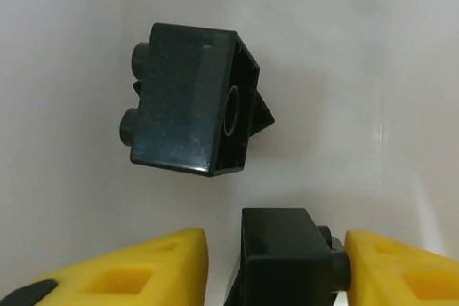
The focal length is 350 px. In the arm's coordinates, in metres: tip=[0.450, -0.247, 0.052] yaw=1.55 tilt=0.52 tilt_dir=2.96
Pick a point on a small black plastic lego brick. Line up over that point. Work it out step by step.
Small black plastic lego brick: at (278, 282)
Going straight down, the gripper lands at: (276, 247)
Gap right in the picture ≈ -0.002 m
Gap up in the picture ≈ -0.001 m
Picture right, in the arm's axes = (cos(yaw), sin(yaw)) = (cos(1.55), sin(1.55)) = (0.021, 1.000)
Picture up, in the arm's axes = (-sin(yaw), cos(yaw)) = (-1.000, 0.021)
Move = gap right · picture right + gap up · picture up = -0.002 · (0.021, 1.000) + (-0.001) · (-1.000, 0.021) = (0.001, -0.002) m
Target = tip + move = (0.450, -0.247) + (0.001, -0.002) = (0.451, -0.249) m
Distance to move = √(0.001² + (-0.002)²) = 0.002 m
Already lined up (within 0.02 m)? 0.002 < 0.02, so yes
